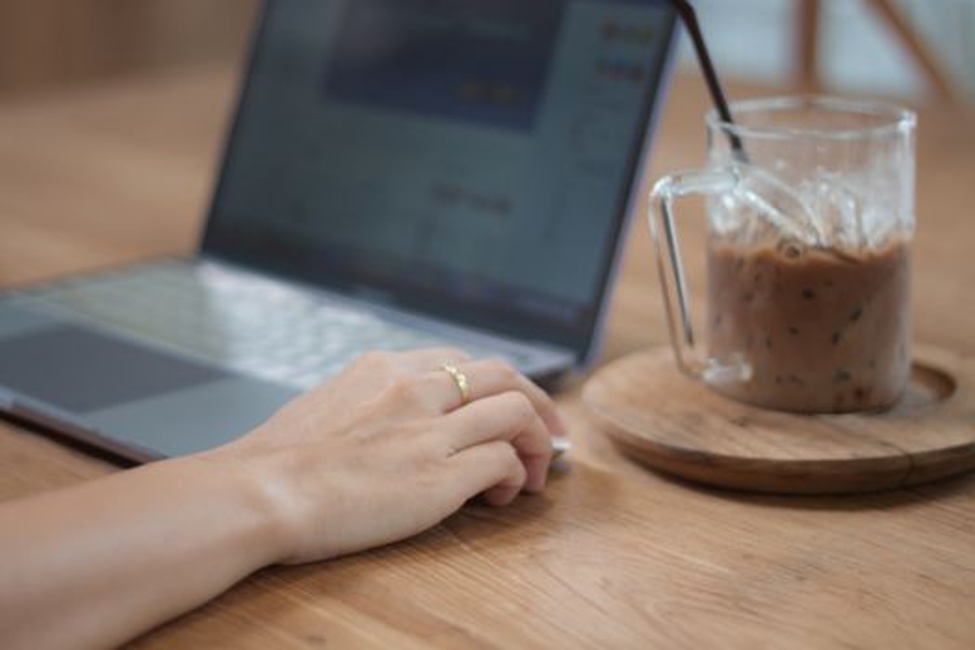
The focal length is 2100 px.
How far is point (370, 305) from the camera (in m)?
1.018
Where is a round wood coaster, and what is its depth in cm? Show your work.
Position in the image: (784, 437)
Opposite edges: (598, 422), (974, 437)
Apparent size = √((974 - 598)² + (437 - 422)²) = 376 px
Physical size ≈ 14.6 cm
Distance = focal length · physical size / apparent size = 2100 · 14.6 / 376 = 81.5 cm
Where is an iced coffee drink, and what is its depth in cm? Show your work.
Position in the image: (812, 324)
Opposite edges: (708, 301), (909, 346)
Apparent size = √((909 - 708)² + (346 - 301)²) = 206 px
Physical size ≈ 8.1 cm
Distance = focal length · physical size / apparent size = 2100 · 8.1 / 206 = 82.6 cm
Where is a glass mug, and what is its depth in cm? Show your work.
Position in the image: (799, 255)
Opposite edges: (792, 411), (806, 99)
Apparent size = √((806 - 792)² + (411 - 99)²) = 312 px
Physical size ≈ 12.3 cm
Distance = focal length · physical size / apparent size = 2100 · 12.3 / 312 = 82.8 cm
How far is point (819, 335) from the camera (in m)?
0.817
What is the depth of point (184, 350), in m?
0.940
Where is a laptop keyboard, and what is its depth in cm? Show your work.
Position in the image: (234, 322)
Opposite edges: (23, 296), (494, 351)
Apparent size = √((494 - 23)² + (351 - 296)²) = 474 px
Physical size ≈ 22.5 cm
Distance = focal length · physical size / apparent size = 2100 · 22.5 / 474 = 99.7 cm
